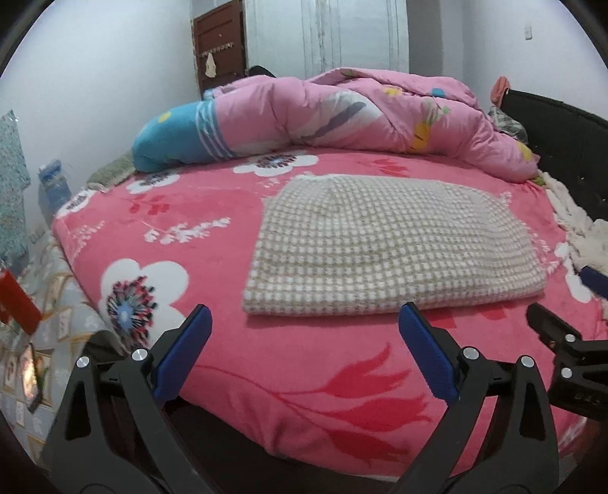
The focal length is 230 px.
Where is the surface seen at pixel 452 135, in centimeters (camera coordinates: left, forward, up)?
(-48.0, 59.8, 34.9)

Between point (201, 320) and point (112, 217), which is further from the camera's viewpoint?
point (112, 217)

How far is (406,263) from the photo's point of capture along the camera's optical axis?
251 millimetres

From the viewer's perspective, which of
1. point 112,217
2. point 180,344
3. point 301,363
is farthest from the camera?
point 112,217

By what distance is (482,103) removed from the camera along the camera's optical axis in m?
1.530

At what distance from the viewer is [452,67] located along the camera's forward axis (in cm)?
173.1

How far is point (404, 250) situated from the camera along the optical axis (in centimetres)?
26.2

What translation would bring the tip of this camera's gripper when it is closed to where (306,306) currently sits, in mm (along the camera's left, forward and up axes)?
(0, 105, -33)

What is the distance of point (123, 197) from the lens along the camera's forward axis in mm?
571

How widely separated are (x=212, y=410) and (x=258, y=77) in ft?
3.434

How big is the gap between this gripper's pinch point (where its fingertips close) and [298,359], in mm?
113

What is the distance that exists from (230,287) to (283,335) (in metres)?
0.100

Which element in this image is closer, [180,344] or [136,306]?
[180,344]

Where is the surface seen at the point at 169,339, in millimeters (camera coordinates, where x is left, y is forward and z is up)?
(53, 74, -38)

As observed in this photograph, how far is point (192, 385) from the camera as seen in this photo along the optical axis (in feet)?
0.662

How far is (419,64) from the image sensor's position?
1.864m

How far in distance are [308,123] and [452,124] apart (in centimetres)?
47.7

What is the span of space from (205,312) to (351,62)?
239.9 centimetres

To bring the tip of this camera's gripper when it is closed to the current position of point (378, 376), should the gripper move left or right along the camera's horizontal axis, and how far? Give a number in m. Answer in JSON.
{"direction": "right", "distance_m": 0.069}

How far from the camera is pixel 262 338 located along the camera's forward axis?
9.01 inches

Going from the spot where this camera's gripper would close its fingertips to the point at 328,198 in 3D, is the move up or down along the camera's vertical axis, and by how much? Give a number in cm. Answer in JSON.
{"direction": "up", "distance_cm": 10.5}

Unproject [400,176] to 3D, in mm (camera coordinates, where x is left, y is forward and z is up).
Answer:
(-244, 553, 170)

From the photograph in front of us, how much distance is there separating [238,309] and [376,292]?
0.158 m

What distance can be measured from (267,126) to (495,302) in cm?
73.1

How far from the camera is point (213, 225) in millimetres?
397

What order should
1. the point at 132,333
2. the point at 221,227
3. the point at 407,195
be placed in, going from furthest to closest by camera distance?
1. the point at 221,227
2. the point at 407,195
3. the point at 132,333

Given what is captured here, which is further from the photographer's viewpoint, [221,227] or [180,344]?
[221,227]
